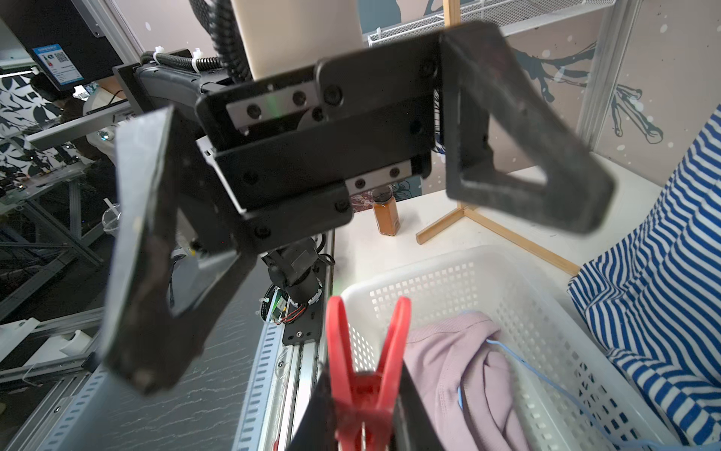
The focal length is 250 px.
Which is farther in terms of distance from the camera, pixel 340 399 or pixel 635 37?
pixel 635 37

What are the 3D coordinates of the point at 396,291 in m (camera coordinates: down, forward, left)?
(0.100, 0.395, -0.055)

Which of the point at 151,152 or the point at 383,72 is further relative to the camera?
the point at 383,72

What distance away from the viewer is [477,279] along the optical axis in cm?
39.7

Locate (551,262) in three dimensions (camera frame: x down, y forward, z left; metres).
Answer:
(0.065, 0.448, -0.337)

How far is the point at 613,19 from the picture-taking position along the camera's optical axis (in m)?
0.551

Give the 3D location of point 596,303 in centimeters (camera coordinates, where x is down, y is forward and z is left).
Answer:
(10.2, 34.4, -32.1)

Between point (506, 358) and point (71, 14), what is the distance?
3.460 ft

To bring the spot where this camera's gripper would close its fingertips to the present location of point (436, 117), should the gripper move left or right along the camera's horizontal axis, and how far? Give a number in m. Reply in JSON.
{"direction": "right", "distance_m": 0.038}

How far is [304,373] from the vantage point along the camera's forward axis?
41.6 cm

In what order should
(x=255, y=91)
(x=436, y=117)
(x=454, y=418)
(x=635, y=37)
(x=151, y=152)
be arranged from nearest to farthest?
(x=151, y=152)
(x=255, y=91)
(x=436, y=117)
(x=454, y=418)
(x=635, y=37)

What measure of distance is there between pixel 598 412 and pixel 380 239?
0.430m

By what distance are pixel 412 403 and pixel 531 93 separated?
0.089 m

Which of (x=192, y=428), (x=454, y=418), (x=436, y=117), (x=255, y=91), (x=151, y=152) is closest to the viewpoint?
(x=151, y=152)

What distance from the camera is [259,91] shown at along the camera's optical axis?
0.099m

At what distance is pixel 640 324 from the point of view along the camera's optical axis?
0.287 m

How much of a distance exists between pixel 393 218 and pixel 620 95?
0.609m

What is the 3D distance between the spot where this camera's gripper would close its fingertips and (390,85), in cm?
10.5

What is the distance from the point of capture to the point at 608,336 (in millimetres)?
304

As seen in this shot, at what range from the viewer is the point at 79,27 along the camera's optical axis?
0.575 metres

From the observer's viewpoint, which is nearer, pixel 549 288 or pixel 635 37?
pixel 549 288

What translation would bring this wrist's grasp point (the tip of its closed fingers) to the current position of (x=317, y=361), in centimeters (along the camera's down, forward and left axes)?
(16.9, 33.5, 7.5)

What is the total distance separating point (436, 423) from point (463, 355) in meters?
0.081

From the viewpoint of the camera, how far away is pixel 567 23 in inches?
22.24

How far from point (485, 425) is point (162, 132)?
1.194 ft

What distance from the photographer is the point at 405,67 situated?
10.3cm

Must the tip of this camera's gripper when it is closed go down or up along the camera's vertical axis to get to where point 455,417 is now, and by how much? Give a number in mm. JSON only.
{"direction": "down", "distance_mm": 153}
